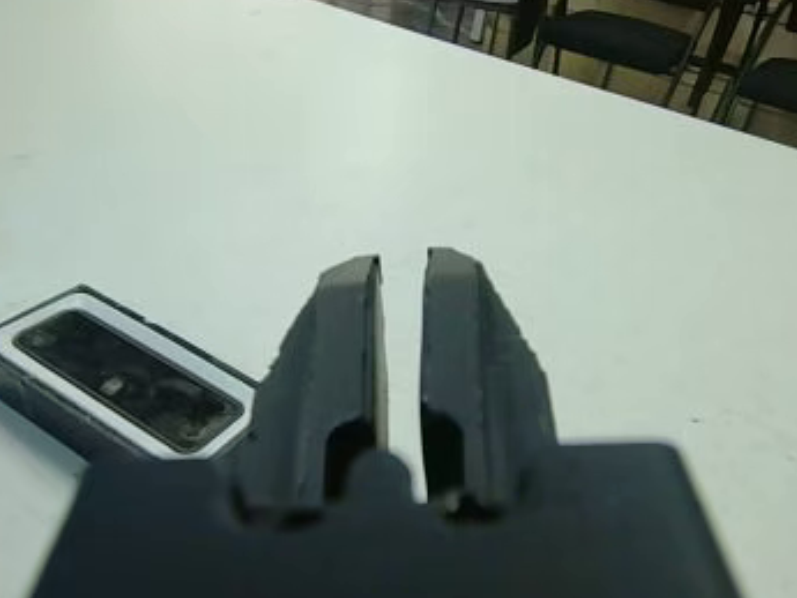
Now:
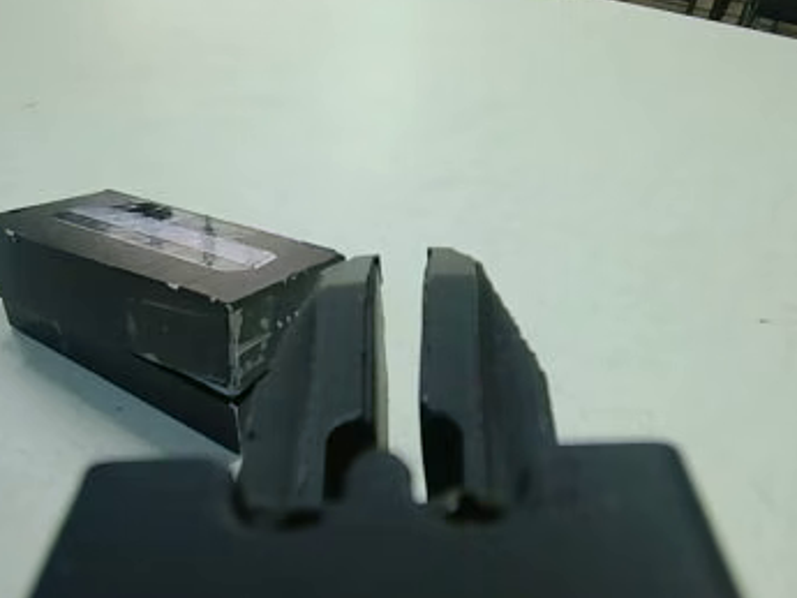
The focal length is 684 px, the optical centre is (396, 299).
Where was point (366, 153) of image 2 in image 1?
[347, 228]
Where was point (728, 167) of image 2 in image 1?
[689, 265]
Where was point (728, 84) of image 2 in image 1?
[697, 180]
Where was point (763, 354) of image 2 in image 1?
[706, 458]
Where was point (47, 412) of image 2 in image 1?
[14, 480]
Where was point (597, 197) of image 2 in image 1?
[563, 288]
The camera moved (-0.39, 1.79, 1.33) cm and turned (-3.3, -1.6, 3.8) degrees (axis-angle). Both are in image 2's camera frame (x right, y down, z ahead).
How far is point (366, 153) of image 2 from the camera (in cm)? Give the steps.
Match in image 1: (347, 228)
Lens distortion: small
With the camera's turn undone = (347, 228) rotated by (3.3, 1.6, -3.8) degrees = (360, 191)
Disparity in y = 191 - 153 = 38 px
Pixels from centre = 191 - 299 = -108 px
Depth = (focal length * move down - pixels from centre * move ahead) / disparity = (684 * 1.79 - (-108) * 1.33) / 38 = (1224.36 - (-143.64)) / 38 = 1368 / 38 = 36.0 cm
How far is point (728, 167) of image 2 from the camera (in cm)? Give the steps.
Match in image 1: (689, 265)
Lens distortion: small
With the camera's turn undone = (689, 265) rotated by (3.3, 1.6, -3.8) degrees = (709, 204)
Disparity in y = 204 - 167 = 37 px
Pixels from centre = 204 - 299 = -95 px
Depth = (focal length * move down - pixels from centre * move ahead) / disparity = (684 * 1.79 - (-95) * 1.33) / 37 = (1224.36 - (-126.35)) / 37 = 1350.71 / 37 = 36.5 cm
